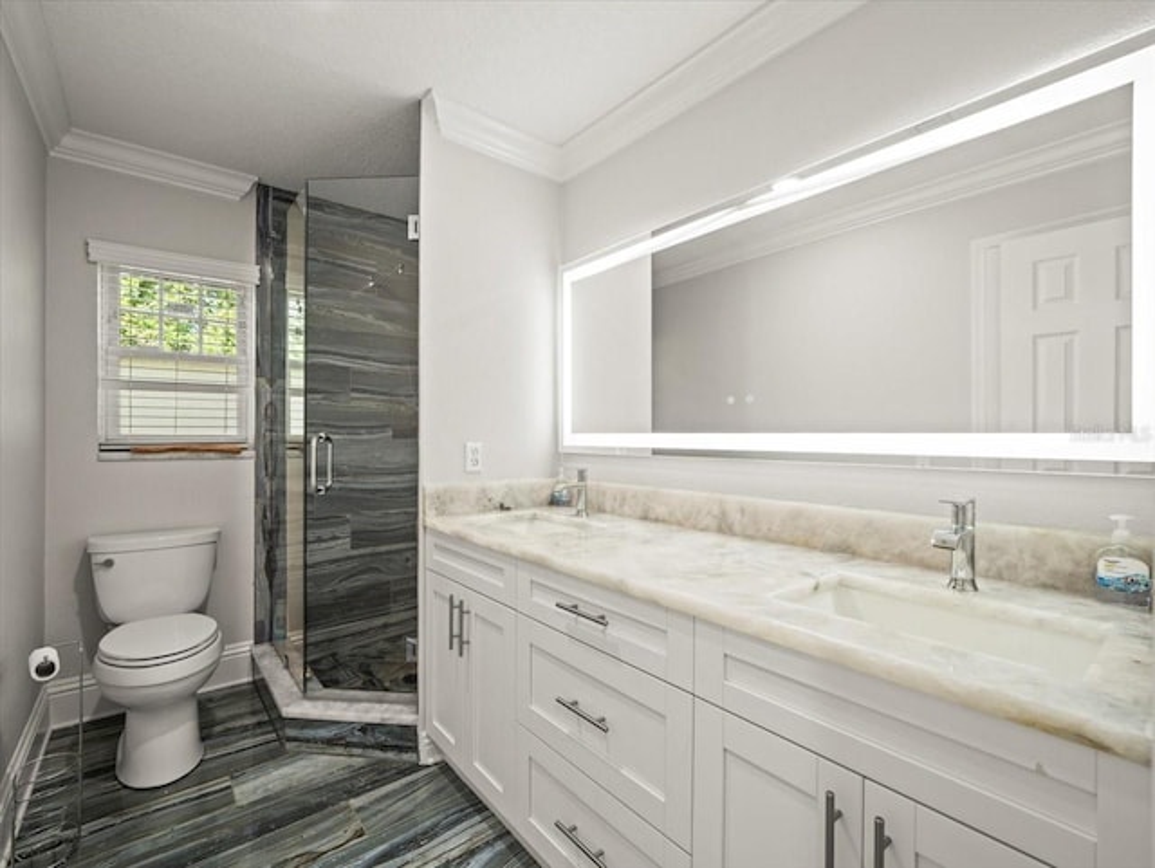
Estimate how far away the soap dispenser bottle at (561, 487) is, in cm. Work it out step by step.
Opposite edges: (565, 462), (561, 507)
Real span ≈ 18.6 cm
Span in pixels = √((565 - 561)² + (507 - 462)²) = 45 px
Focal length ≈ 560 px
Distance from the camera = focal length · real span / span in pixels = 560 · 18.6 / 45 = 231.5 cm
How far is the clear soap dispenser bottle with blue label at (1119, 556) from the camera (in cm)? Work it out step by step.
Opposite edges: (1125, 514), (1123, 604)
Real span ≈ 16.3 cm
Span in pixels = √((1125 - 1123)² + (604 - 514)²) = 90 px
Distance from the camera = focal length · real span / span in pixels = 560 · 16.3 / 90 = 101.4 cm
